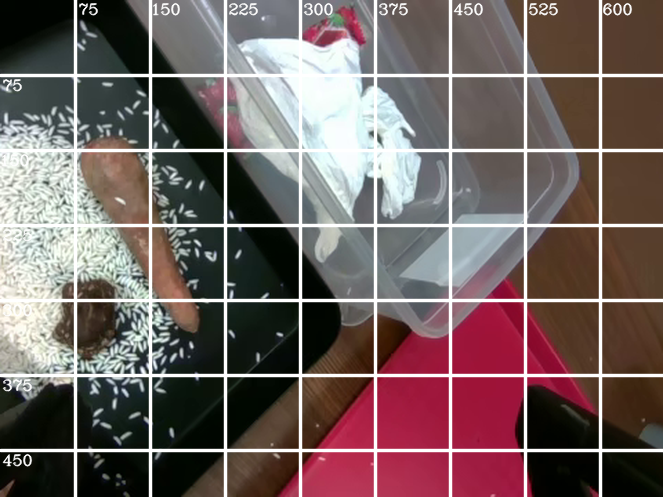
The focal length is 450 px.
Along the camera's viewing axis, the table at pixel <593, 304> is 506 mm out.
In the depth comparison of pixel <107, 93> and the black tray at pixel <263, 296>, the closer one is pixel <107, 93>.
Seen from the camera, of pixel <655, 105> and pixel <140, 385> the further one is pixel <655, 105>.
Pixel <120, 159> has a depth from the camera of 240 mm.
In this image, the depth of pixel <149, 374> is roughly 274 mm.
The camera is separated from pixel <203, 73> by 285 mm.
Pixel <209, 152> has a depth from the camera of 277 mm.
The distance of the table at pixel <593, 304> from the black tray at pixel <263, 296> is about 387 mm.
